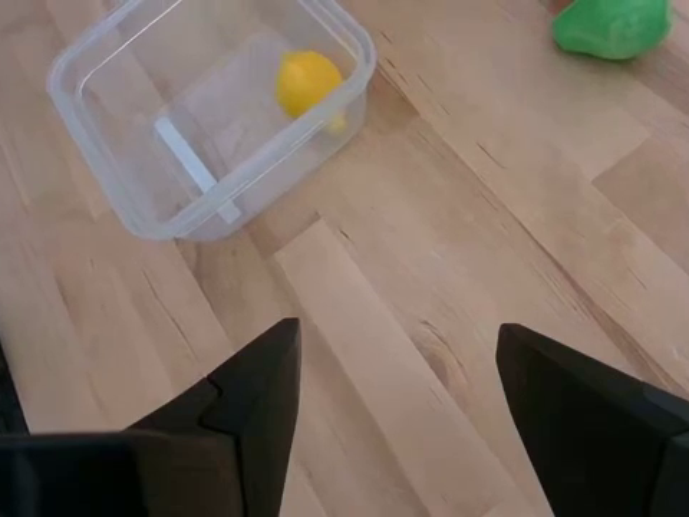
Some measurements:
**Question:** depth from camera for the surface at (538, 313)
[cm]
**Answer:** 25.5

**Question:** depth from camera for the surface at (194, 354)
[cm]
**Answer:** 29.9

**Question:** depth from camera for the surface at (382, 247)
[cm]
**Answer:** 28.9

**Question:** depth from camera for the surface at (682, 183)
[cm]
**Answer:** 25.7

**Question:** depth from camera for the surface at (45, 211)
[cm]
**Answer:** 36.7

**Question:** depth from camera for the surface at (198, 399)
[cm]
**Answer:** 6.8

